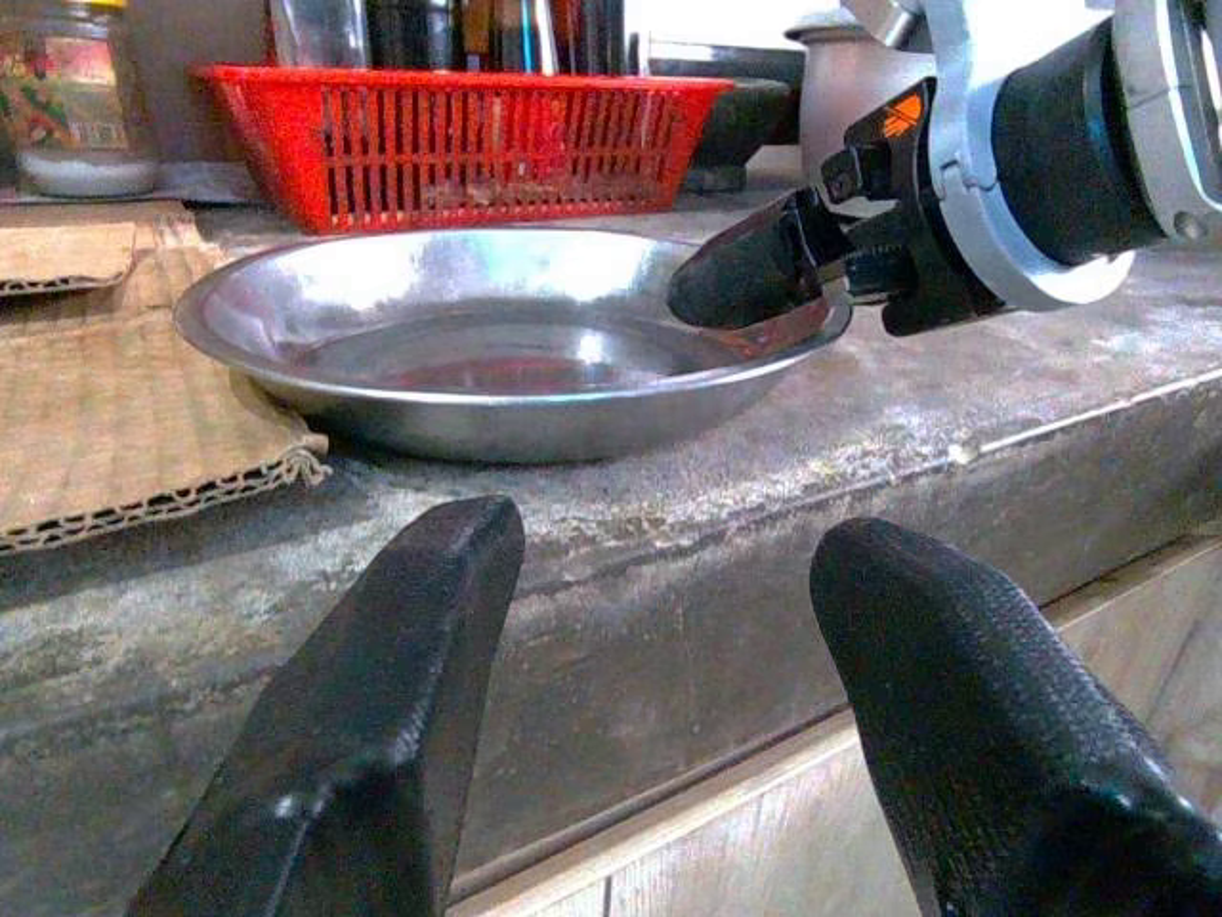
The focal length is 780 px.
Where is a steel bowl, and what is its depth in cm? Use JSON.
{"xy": [478, 344], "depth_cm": 25.3}
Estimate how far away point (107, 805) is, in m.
0.12
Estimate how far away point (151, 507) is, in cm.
13.3
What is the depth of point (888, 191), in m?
0.20
